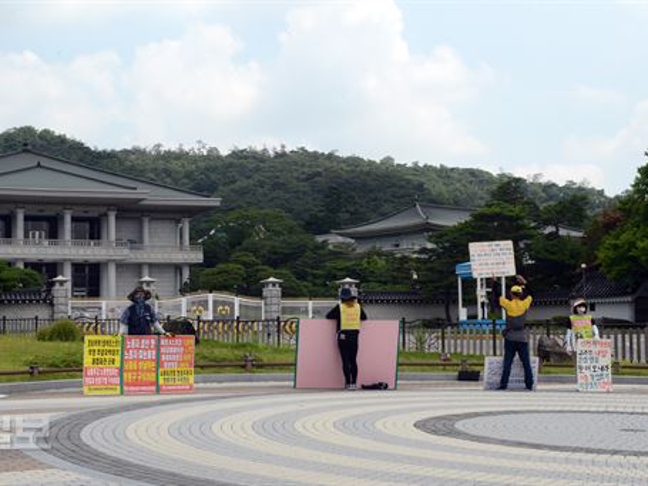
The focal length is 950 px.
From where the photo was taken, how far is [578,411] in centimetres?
1360

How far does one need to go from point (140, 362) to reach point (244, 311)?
75.2 ft

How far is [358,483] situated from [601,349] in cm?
1046

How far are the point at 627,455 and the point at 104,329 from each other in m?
25.1

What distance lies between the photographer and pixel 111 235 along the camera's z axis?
61772 mm

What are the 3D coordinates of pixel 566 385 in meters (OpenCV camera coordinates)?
(4.95, 2.91, 19.48)

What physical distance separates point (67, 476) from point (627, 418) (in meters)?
7.98

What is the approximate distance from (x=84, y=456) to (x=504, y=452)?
161 inches

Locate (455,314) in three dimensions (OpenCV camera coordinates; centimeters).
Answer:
(685, 372, 4972)

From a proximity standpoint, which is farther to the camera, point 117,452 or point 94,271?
point 94,271

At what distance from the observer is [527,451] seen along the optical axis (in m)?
9.61

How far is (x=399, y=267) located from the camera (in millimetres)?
53492

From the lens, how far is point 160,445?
9.69 m

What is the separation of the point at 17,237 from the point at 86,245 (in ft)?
13.8

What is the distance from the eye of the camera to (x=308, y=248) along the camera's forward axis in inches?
2628

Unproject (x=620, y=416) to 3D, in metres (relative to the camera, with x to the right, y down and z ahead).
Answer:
(4.04, 2.37, 12.97)

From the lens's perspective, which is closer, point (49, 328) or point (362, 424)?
point (362, 424)

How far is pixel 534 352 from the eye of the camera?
24.1 m

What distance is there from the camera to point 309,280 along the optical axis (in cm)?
6312

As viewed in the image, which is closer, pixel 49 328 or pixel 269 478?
pixel 269 478

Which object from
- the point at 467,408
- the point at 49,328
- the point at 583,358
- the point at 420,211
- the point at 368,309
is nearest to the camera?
the point at 467,408

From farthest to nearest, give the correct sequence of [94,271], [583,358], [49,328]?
1. [94,271]
2. [49,328]
3. [583,358]

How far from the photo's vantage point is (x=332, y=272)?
202 feet
